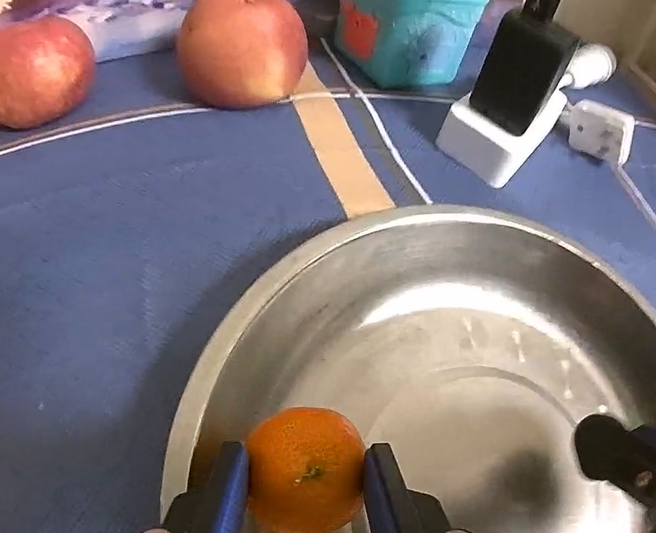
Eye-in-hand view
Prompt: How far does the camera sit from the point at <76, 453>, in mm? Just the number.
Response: 135

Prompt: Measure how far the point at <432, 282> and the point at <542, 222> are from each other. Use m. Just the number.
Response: 0.099

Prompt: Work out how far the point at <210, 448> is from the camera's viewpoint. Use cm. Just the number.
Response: 12.3

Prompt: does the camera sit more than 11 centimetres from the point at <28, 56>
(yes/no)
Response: Yes

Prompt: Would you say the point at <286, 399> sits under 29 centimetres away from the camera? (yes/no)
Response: Yes

